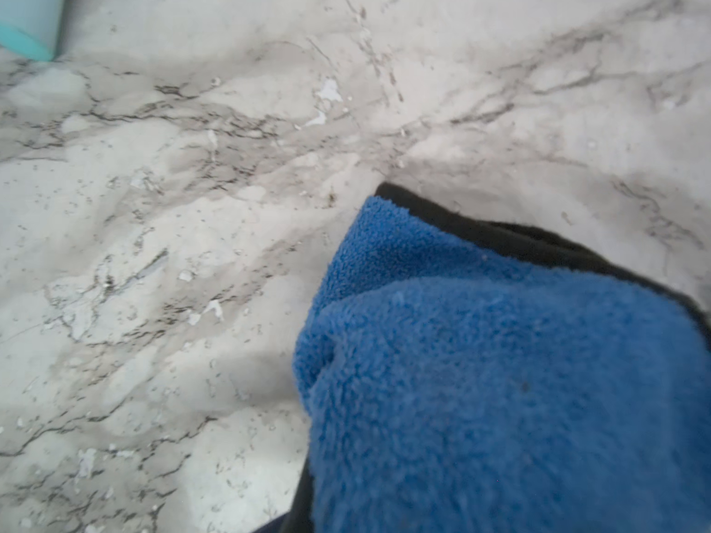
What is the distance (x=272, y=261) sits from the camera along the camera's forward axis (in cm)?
13.7

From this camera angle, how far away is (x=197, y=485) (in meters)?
0.12

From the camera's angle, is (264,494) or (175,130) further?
(175,130)

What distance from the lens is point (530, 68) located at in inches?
5.93

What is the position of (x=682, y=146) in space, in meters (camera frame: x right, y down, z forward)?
(0.142, -0.049, 0.143)

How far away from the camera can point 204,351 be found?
131 millimetres

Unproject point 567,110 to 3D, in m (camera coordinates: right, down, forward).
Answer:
(0.096, -0.067, 0.147)

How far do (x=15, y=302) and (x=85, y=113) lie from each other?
0.306 ft

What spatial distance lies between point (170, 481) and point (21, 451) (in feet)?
0.22

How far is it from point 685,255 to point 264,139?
18.7 cm

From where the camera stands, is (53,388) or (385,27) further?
(385,27)

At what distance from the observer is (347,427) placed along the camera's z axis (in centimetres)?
6.1

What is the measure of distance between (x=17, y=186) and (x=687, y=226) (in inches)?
12.17

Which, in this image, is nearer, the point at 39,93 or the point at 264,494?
the point at 264,494

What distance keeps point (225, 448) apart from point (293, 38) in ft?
0.60

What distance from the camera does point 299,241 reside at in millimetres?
138

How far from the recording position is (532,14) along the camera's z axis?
0.16 metres

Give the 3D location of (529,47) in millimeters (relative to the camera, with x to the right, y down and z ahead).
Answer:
(83, -98, 153)

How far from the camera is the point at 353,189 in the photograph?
5.60 inches

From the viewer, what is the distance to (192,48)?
157mm

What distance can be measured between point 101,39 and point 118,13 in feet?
0.06
